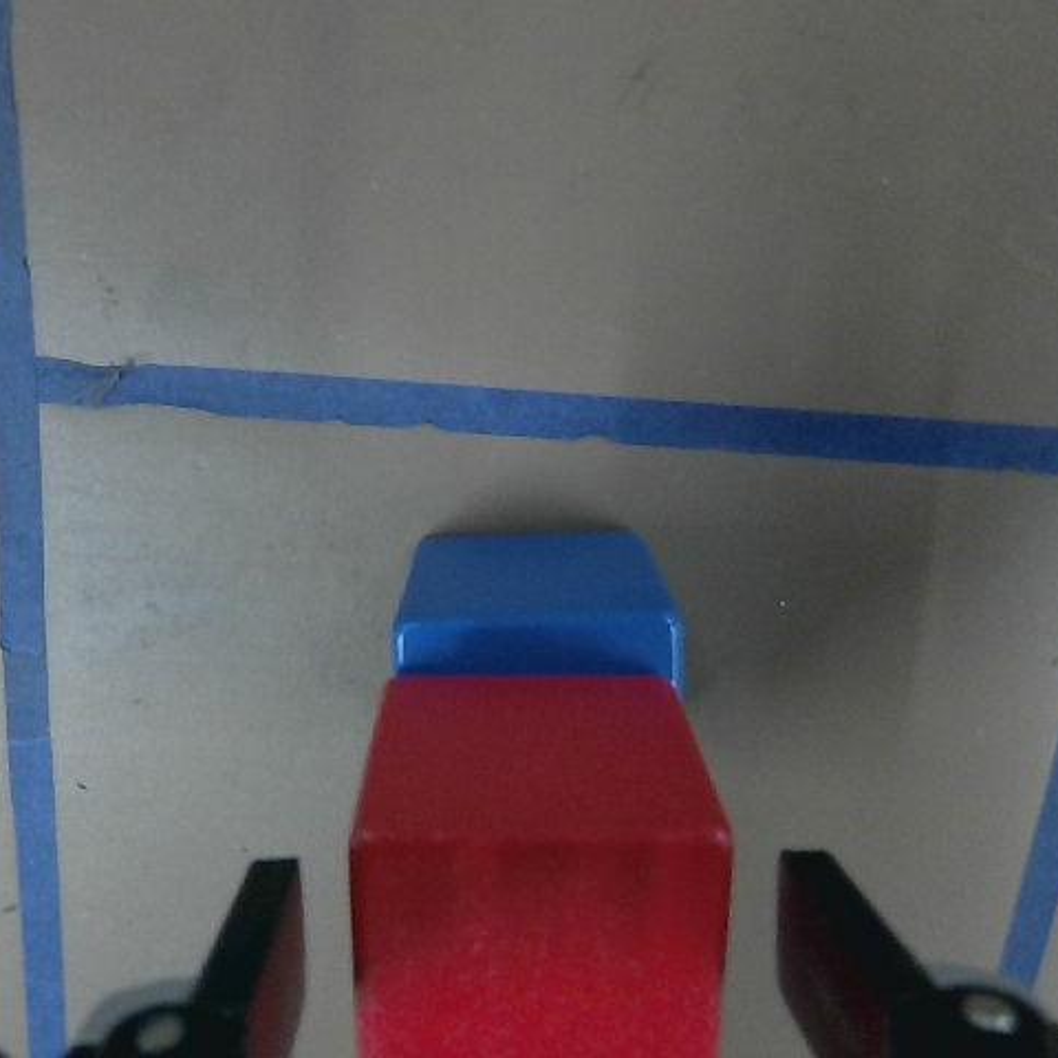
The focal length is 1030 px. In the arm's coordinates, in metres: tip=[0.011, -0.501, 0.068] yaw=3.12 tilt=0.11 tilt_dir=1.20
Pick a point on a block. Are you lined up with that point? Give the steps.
Block: pixel (541, 843)
Going straight down, the gripper lands at: (536, 898)
Offset right in the picture ≈ 0.000 m
Offset up in the picture ≈ 0.020 m
Picture right, in the arm's axes = (cos(yaw), sin(yaw)) = (cos(3.12), sin(3.12)) = (-1.000, 0.022)
Picture up, in the arm's axes = (-sin(yaw), cos(yaw)) = (-0.022, -1.000)
Move = offset right × picture right + offset up × picture up = 0.000 × (-1.000, 0.022) + 0.020 × (-0.022, -1.000) = (0.000, -0.020) m
Goal = tip + move = (0.011, -0.501) + (0.000, -0.020) = (0.011, -0.521) m
Distance to move = √(0.000² + (-0.020)²) = 0.02000 m
Lined up (within 0.02 m)? 0.02000 ≥ 0.02, so no
